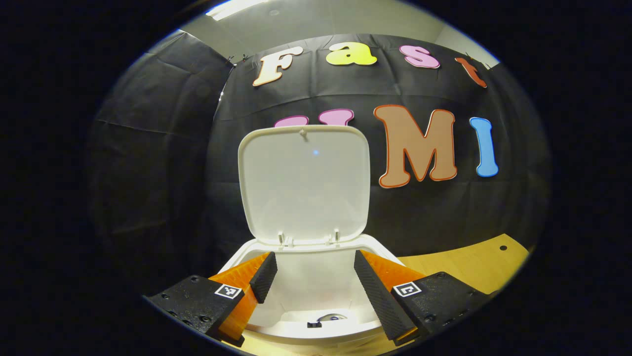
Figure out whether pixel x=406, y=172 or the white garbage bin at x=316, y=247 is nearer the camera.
the white garbage bin at x=316, y=247
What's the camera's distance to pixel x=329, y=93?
19.7 in
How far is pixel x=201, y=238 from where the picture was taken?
22.5 in
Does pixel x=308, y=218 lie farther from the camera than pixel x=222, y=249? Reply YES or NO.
NO
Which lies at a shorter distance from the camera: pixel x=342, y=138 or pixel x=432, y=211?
pixel x=342, y=138
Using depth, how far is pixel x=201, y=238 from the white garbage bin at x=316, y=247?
27.8 in
